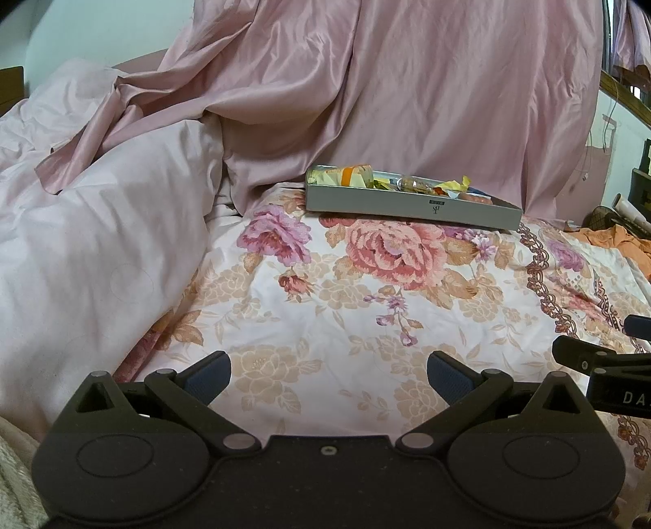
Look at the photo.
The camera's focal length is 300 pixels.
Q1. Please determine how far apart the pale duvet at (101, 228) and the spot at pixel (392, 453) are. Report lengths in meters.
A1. 0.255 meters

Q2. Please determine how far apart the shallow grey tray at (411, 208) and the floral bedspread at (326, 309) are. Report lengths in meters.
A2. 0.184 meters

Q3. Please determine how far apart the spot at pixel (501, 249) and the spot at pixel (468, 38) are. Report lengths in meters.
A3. 0.499 meters

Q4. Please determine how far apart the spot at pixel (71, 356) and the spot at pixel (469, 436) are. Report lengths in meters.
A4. 0.228 meters

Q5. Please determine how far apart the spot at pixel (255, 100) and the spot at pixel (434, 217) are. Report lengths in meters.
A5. 0.312 meters

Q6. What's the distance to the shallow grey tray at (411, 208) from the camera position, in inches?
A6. 15.9 inches

